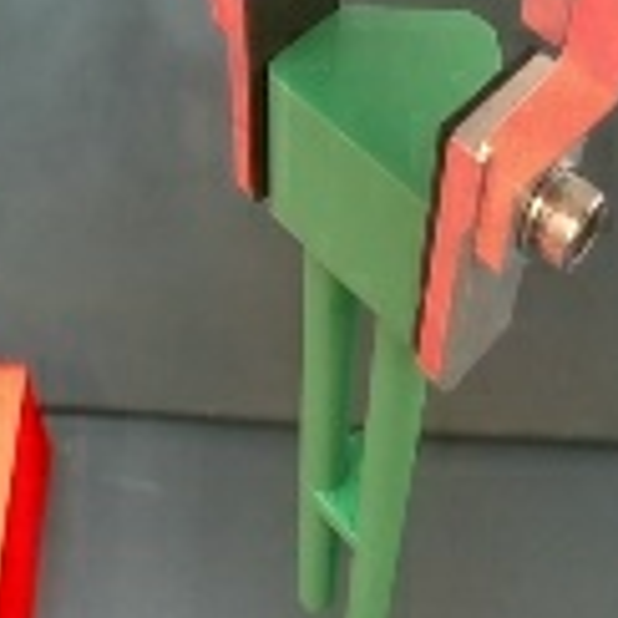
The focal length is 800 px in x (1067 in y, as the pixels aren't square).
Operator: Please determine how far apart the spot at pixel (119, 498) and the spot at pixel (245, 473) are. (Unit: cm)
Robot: Estimated: 6 centimeters.
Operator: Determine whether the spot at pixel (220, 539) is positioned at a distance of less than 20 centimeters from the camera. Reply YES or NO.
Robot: NO
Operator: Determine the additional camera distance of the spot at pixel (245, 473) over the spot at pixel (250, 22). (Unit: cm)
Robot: It's 25 centimeters farther away.
